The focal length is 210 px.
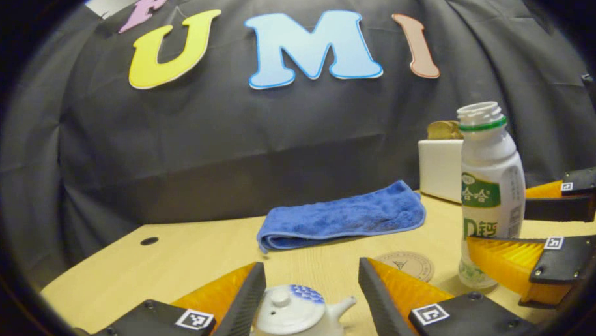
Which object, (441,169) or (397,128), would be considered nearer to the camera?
(441,169)

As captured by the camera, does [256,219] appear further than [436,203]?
Yes

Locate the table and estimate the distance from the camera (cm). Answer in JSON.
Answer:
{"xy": [181, 262], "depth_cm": 33.0}

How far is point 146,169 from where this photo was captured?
1.726 feet

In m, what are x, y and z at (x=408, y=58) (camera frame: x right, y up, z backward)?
(0.345, 0.398, -0.498)

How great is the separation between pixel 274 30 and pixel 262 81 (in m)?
0.22

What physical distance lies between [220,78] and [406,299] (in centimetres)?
65.2

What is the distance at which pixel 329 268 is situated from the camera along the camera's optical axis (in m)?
0.28

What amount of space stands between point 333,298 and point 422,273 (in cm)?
11.9

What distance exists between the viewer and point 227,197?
56.2 cm

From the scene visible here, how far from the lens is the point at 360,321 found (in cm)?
14.8

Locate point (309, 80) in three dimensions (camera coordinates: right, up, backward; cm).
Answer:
(2.9, 27.8, -53.0)

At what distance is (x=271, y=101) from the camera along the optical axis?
538mm

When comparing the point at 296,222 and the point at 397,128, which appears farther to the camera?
the point at 397,128

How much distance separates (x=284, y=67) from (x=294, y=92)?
9.6 centimetres

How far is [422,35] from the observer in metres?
0.47

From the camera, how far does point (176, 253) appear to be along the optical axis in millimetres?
371

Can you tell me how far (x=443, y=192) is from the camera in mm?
409
